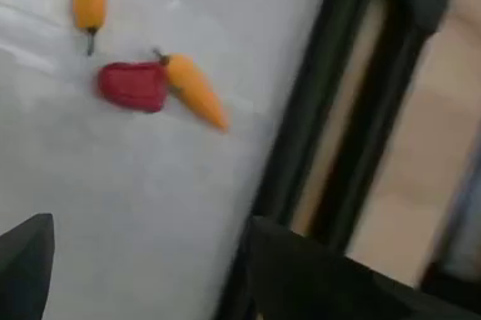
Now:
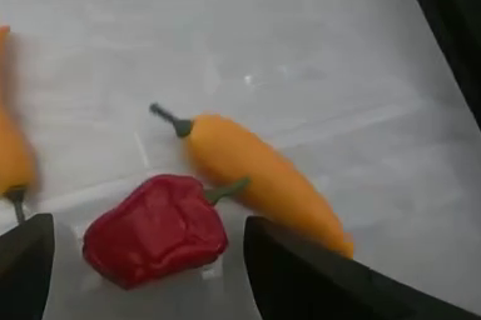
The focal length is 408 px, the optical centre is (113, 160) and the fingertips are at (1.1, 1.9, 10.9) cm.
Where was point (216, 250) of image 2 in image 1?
[157, 109]
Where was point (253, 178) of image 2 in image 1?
[186, 89]
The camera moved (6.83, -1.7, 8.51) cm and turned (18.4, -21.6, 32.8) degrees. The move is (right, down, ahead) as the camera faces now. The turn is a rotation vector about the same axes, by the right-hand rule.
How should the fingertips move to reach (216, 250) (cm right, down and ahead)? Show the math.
In image 1: (157, 109)
Lens distortion: small
With the camera's turn undone = (157, 109) rotated by (-18.4, 21.6, -32.8) degrees = (318, 172)
Parallax in x = 318 - 216 = 102 px
Pixels from centre = 318 - 113 = 205 px
Depth = (focal length * move right - pixels from centre * move ahead) / parallax = (408 * 6.83 - 205 * 8.51) / 102 = (2786.64 - 1744.55) / 102 = 1042.09 / 102 = 10.2 cm
Right of the camera = (x - centre x) * depth / focal length = (216 - 113) * 10.2 / 408 = 2.6 cm
Down from the camera = (y - centre y) * depth / focal length = (250 - 160) * 10.2 / 408 = 2.2 cm
From the fingertips = (right, down, depth) - fingertips = (2.6, 2.2, 10.2) - (1.1, 1.9, 10.9) = (1.5, 0.3, -0.7) cm
Between the fingers? yes
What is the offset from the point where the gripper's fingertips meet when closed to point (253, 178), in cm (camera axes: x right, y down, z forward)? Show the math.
In image 1: (186, 89)
Lens distortion: small
With the camera's turn undone = (186, 89) rotated by (-18.4, 21.6, -32.8) degrees = (333, 136)
Parallax in x = 333 - 253 = 80 px
Pixels from centre = 333 - 113 = 220 px
Depth = (focal length * move right - pixels from centre * move ahead) / parallax = (408 * 6.83 - 220 * 8.51) / 80 = (2786.64 - 1872.2) / 80 = 914.44 / 80 = 11.4 cm
Right of the camera = (x - centre x) * depth / focal length = (253 - 113) * 11.4 / 408 = 3.9 cm
Down from the camera = (y - centre y) * depth / focal length = (178 - 160) * 11.4 / 408 = 0.5 cm
From the fingertips = (right, down, depth) - fingertips = (3.9, 0.5, 11.4) - (1.1, 1.9, 10.9) = (2.8, -1.4, 0.5) cm
Between the fingers? maybe
